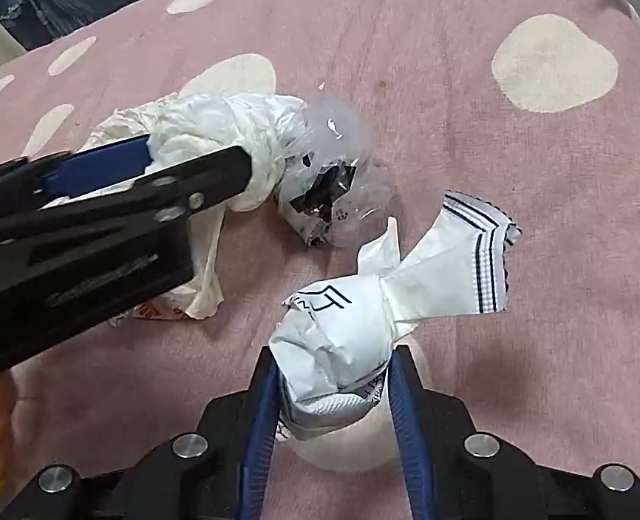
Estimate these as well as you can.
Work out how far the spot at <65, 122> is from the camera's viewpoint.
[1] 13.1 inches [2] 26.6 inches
1
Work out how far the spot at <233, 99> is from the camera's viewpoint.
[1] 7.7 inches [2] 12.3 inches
1
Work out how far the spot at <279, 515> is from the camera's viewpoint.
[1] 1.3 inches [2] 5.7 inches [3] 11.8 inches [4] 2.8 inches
2
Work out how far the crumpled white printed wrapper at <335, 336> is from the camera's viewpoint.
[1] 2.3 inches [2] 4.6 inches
2
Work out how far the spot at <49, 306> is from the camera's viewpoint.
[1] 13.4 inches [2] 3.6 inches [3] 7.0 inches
2
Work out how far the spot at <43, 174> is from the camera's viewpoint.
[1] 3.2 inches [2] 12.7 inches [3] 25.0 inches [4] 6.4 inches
4
